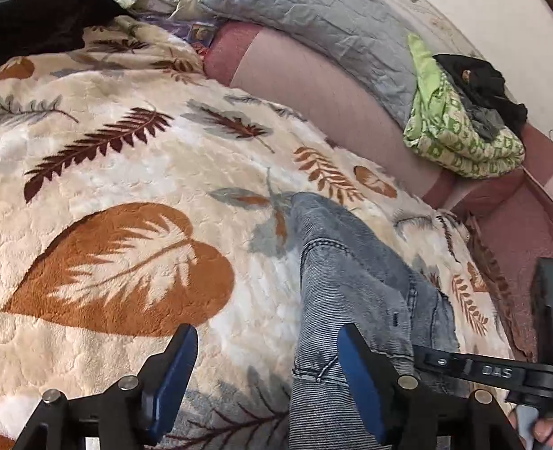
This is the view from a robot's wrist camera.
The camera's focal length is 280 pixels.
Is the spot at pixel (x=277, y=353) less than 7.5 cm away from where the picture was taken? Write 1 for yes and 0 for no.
0
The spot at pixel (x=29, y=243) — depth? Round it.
Roughly 12 cm.
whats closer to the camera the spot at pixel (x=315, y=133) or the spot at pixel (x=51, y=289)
The spot at pixel (x=51, y=289).
